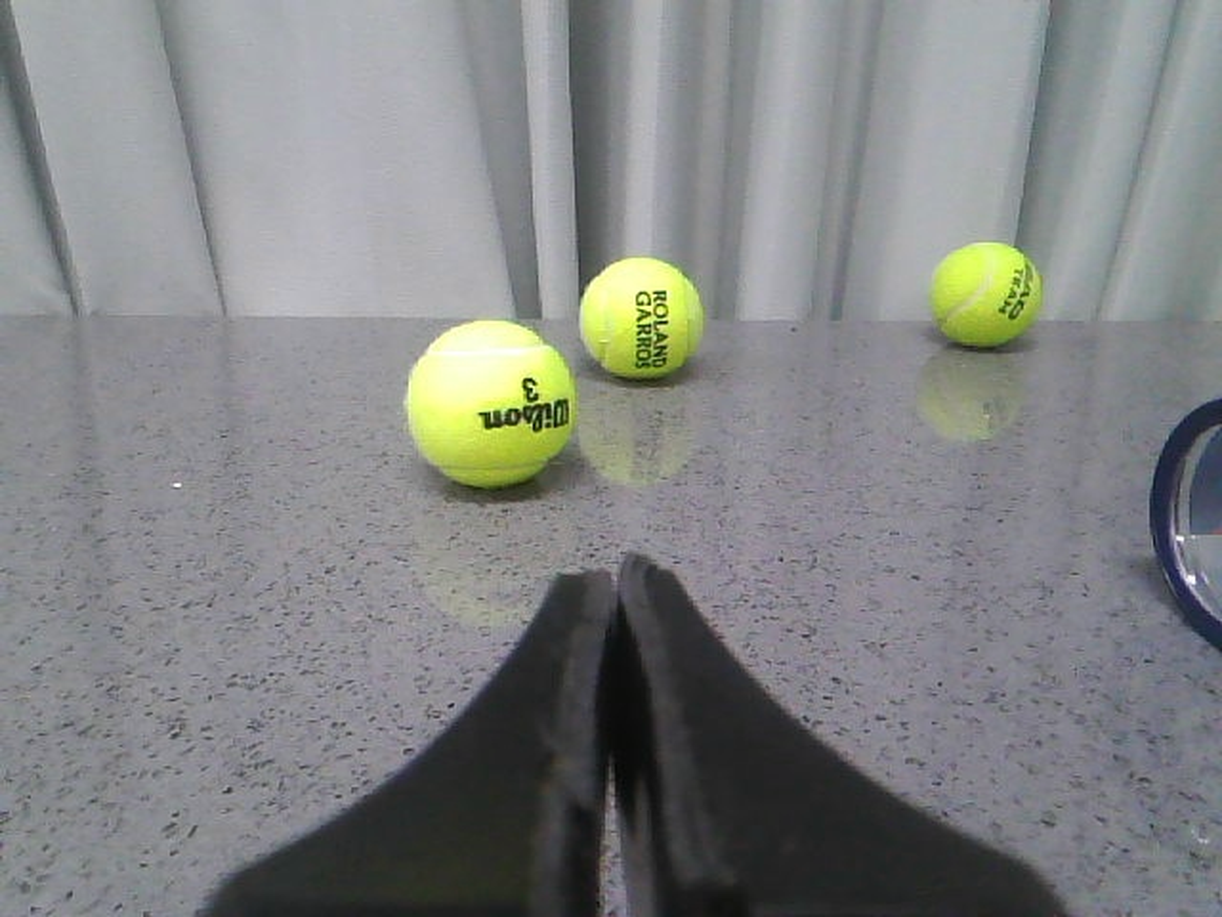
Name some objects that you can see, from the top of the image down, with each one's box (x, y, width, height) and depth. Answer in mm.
1. yellow tennis ball: [930, 243, 113, 105], 564 mm
2. yellow tennis ball: [580, 258, 125, 120], 487 mm
3. yellow tennis ball: [405, 321, 172, 166], 348 mm

